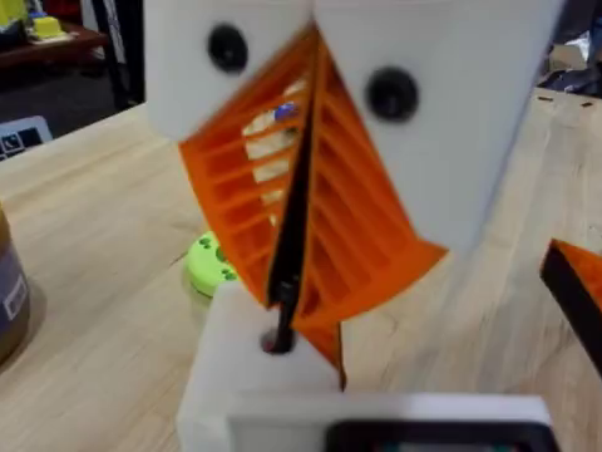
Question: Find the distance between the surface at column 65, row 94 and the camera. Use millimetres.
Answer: 3325mm

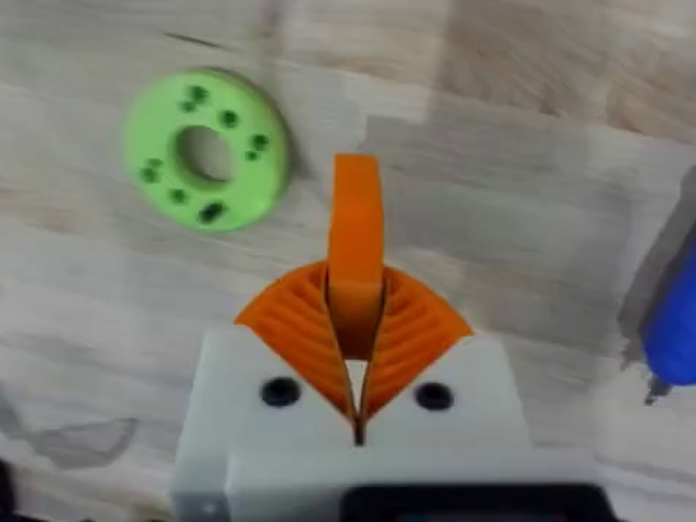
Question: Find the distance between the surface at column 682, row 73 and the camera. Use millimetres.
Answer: 258mm

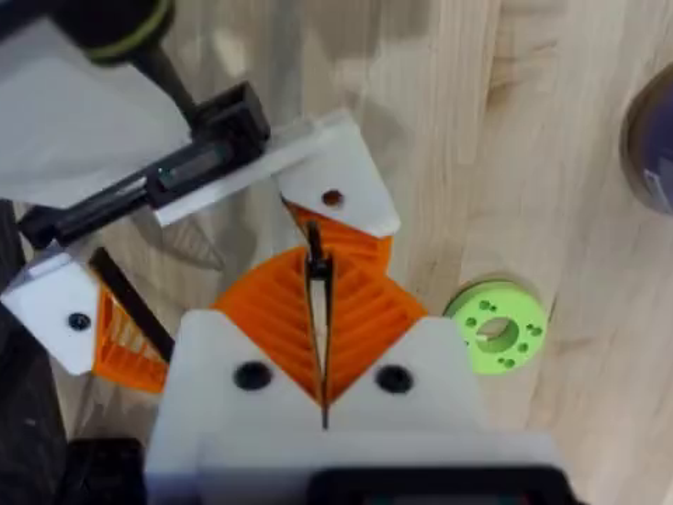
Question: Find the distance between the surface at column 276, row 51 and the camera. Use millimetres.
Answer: 355mm

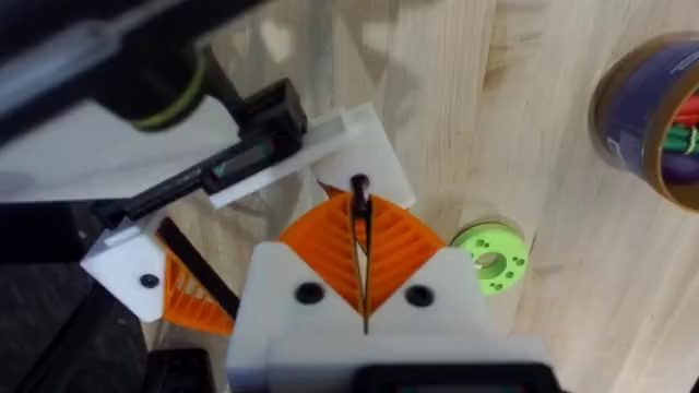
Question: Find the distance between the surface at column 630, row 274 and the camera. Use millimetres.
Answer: 489mm

